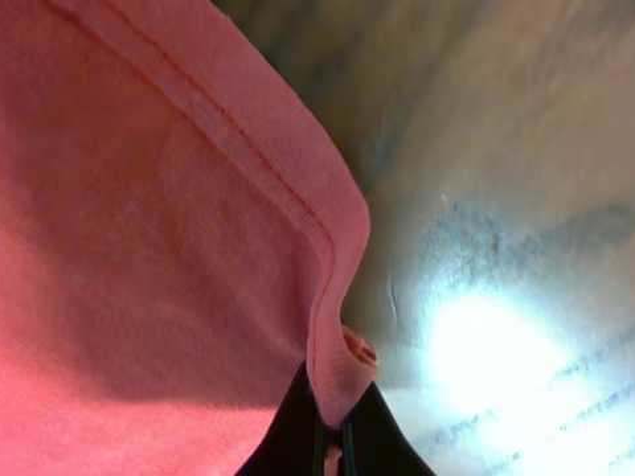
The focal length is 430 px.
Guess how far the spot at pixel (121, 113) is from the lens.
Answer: About 8.0 centimetres
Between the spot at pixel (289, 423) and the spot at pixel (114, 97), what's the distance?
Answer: About 6.5 centimetres
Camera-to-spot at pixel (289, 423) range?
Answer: About 6.5 centimetres
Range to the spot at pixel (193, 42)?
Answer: About 7.6 centimetres
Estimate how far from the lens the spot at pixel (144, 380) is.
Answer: About 9.5 centimetres
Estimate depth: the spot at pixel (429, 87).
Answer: About 8.0 centimetres
